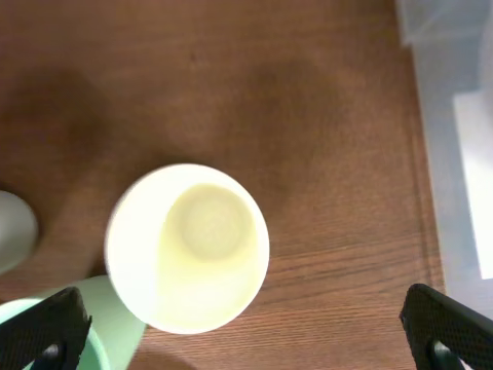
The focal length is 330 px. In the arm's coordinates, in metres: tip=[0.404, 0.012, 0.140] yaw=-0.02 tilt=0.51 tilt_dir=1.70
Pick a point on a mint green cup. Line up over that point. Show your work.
Mint green cup: pixel (116, 330)
Spot straight below the gripper: (256, 266)
Offset right in the image: about -0.077 m
Offset up in the image: about -0.042 m
Image right, in the arm's axes = (cos(yaw), sin(yaw)) = (cos(-0.02), sin(-0.02)) = (1.000, -0.020)
Image up, in the arm's axes = (-sin(yaw), cos(yaw)) = (0.020, 1.000)
Move = offset right * image right + offset up * image up = -0.077 * (1.000, -0.020) + (-0.042) * (0.020, 1.000) = (-0.078, -0.040) m
New position = tip + move = (0.404, 0.012) + (-0.078, -0.040) = (0.326, -0.028) m
Length of the move = sqrt((-0.078)^2 + (-0.040)^2) = 0.088 m
Lined up to begin with (within 0.02 m)? 0.088 >= 0.02, so no
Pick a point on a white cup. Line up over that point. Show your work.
White cup: pixel (189, 248)
Spot straight below the gripper: (256, 266)
Offset right in the image: about -0.053 m
Offset up in the image: about -0.004 m
Image right, in the arm's axes = (cos(yaw), sin(yaw)) = (cos(-0.02), sin(-0.02)) = (1.000, -0.020)
Image up, in the arm's axes = (-sin(yaw), cos(yaw)) = (0.020, 1.000)
Move = offset right * image right + offset up * image up = -0.053 * (1.000, -0.020) + (-0.004) * (0.020, 1.000) = (-0.053, -0.003) m
New position = tip + move = (0.404, 0.012) + (-0.053, -0.003) = (0.351, 0.009) m
Length of the move = sqrt((-0.053)^2 + (-0.003)^2) = 0.053 m
Lined up to begin with (within 0.02 m)? 0.053 >= 0.02, so no
